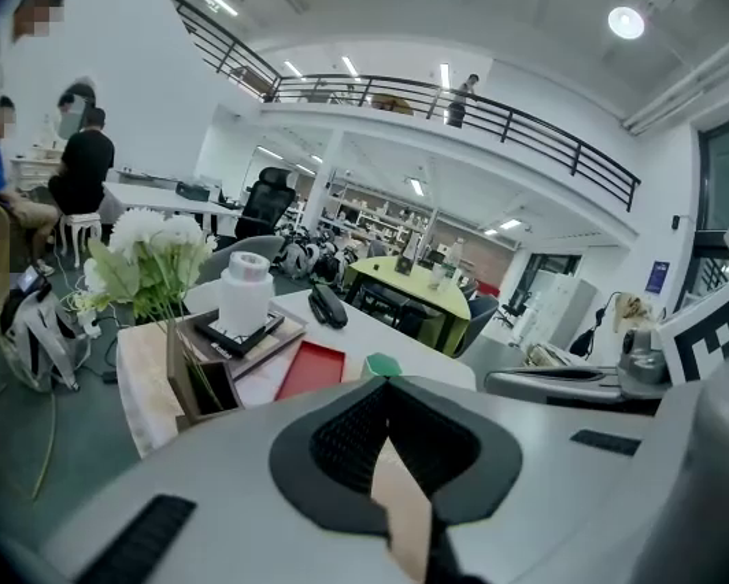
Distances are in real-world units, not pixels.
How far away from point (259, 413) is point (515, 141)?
3.992 m

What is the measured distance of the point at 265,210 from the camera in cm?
155.0

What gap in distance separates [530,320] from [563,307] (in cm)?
95.4

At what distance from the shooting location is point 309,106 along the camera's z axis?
2.966 m

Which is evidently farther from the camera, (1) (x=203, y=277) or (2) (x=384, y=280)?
(2) (x=384, y=280)

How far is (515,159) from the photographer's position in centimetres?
219.2

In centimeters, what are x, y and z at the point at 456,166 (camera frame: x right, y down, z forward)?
(160.4, -220.8, 304.6)

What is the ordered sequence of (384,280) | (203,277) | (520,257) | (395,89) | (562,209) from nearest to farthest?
(203,277) → (384,280) → (562,209) → (395,89) → (520,257)

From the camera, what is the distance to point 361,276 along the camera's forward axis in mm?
1027

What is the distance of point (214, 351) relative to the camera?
305 mm

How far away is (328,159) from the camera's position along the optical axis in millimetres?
3170

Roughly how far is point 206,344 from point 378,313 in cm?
204.5

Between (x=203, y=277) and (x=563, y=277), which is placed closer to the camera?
(x=203, y=277)

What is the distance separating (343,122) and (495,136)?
8.358ft

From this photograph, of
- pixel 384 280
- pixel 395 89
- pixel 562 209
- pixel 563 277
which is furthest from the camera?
pixel 563 277

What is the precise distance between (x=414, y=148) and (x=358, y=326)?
11.435ft

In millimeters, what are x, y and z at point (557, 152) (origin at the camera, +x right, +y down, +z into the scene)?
(2997, -2165, 2033)

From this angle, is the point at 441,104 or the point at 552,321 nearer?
the point at 441,104

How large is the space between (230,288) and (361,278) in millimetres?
760

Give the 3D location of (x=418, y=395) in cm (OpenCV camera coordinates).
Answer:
(2.3, 4.6, 8.5)

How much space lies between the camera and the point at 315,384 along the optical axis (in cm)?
36.7

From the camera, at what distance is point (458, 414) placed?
0.066 m

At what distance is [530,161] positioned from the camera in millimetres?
2128
